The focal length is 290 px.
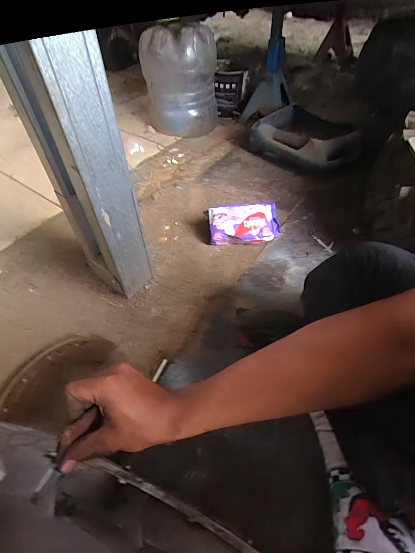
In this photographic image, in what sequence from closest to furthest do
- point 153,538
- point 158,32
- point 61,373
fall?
point 153,538 < point 61,373 < point 158,32

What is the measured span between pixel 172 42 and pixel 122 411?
2.966ft

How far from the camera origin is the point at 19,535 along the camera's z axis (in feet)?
0.762

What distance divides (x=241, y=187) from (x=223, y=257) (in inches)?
10.08

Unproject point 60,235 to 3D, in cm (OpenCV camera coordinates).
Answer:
(-34.3, -9.5, 67.8)

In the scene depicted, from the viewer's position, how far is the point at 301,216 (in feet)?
2.433

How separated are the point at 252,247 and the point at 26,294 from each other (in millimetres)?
499

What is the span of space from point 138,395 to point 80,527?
0.482ft

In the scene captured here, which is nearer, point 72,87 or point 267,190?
point 72,87

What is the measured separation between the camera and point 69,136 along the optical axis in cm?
32.8

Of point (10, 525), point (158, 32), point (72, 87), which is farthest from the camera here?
point (158, 32)

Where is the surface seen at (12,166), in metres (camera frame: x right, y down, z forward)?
(-0.583, -0.330, 0.865)

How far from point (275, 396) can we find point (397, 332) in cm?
13.1

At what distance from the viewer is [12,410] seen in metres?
0.441

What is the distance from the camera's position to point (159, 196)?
79.5 cm

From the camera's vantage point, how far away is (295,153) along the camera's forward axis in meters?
0.813

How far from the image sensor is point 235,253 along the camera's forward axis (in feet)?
2.228

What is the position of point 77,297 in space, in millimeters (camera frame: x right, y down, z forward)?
(-269, 43, 599)

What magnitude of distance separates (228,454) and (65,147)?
468 mm

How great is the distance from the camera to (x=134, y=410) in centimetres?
30.9

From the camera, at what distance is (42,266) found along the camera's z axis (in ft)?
2.090

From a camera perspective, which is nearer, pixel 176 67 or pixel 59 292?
pixel 59 292
